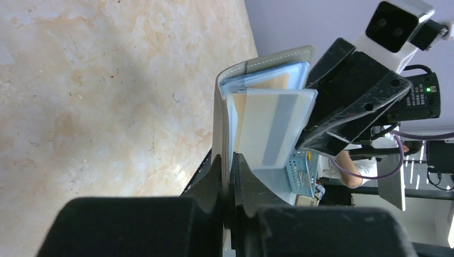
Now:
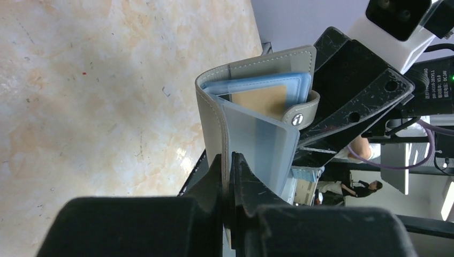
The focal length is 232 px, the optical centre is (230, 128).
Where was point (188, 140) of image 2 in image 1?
[193, 143]
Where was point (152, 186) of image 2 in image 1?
[161, 180]
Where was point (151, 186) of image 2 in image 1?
[160, 179]
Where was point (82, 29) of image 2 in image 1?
[113, 41]
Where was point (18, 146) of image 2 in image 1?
[60, 129]
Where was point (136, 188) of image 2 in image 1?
[147, 179]
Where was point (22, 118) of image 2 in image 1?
[65, 107]
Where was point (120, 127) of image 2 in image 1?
[137, 124]
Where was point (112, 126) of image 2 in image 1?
[130, 122]
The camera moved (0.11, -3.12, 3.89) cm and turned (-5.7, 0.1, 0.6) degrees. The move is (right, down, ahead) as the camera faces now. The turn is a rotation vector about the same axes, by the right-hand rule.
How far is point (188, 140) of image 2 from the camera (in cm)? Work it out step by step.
Same point in image 1: (193, 143)
Lens distortion: small
Corrected for the turn = (193, 143) rotated by (5.7, -0.1, -0.6) degrees = (193, 120)
Parallax in y = 120 - 140 = -20 px
Pixels from centre = 120 - 128 = -8 px
Depth = (focal length * move down - pixels from centre * move ahead) / parallax = (232 * (-3.12) - (-8) * 3.89) / (-20) = (-723.84 - (-31.12)) / (-20) = -692.72 / (-20) = 34.6 cm
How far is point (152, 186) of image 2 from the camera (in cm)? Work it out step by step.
Same point in image 1: (161, 180)
Lens distortion: small
Corrected for the turn = (161, 180) rotated by (5.7, -0.1, -0.6) degrees = (162, 157)
Parallax in y = 157 - 186 = -29 px
Pixels from centre = 157 - 128 = 29 px
Depth = (focal length * move down - pixels from centre * move ahead) / parallax = (232 * (-3.12) - 29 * 3.89) / (-29) = (-723.84 - 112.81) / (-29) = -836.65 / (-29) = 28.8 cm
